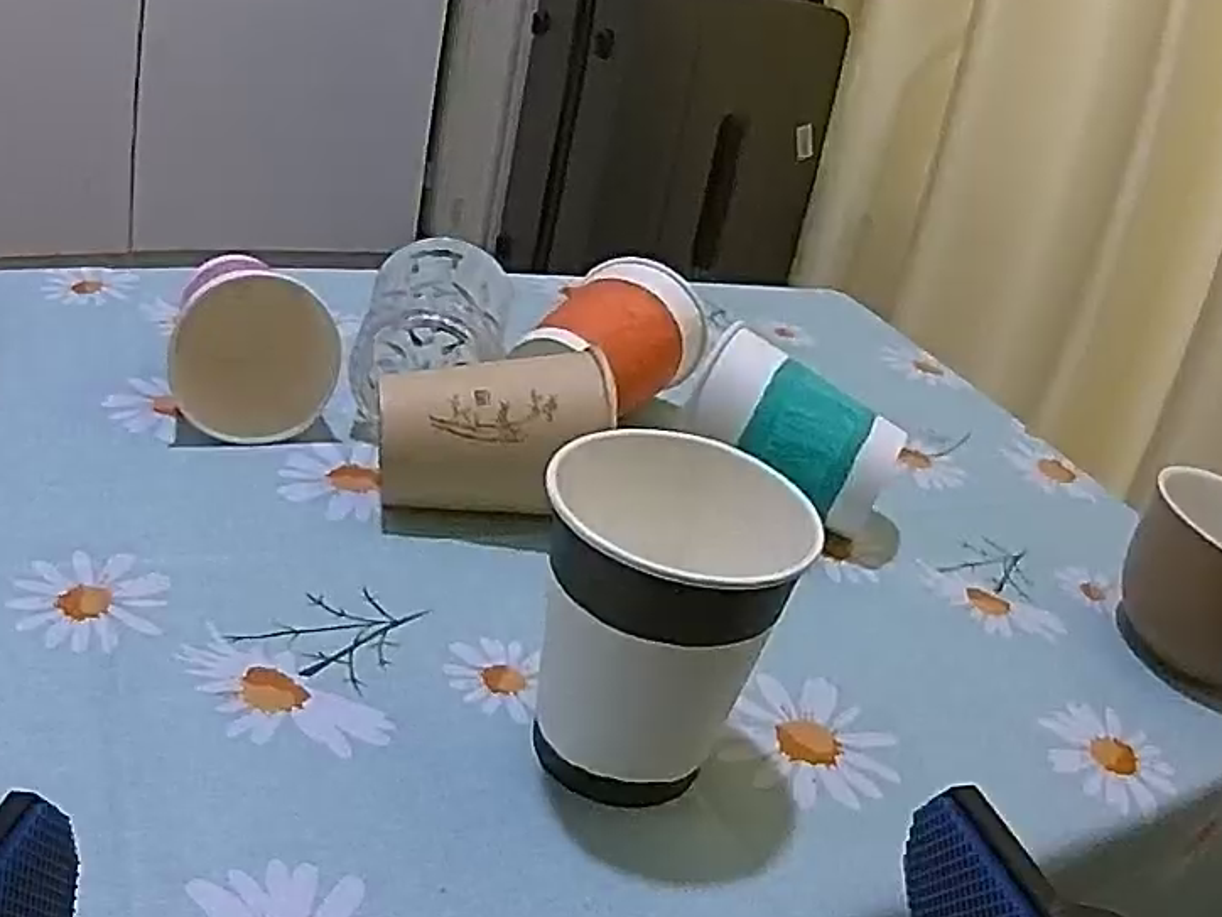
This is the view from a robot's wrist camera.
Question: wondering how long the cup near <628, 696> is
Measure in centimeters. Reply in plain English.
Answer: Roughly 10.7cm.

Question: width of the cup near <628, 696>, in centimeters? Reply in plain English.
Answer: I'd say 5.8cm.

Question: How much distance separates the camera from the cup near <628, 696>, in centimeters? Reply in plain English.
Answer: Approximately 26.9cm.

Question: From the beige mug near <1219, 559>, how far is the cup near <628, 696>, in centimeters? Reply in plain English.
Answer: Around 27.8cm.

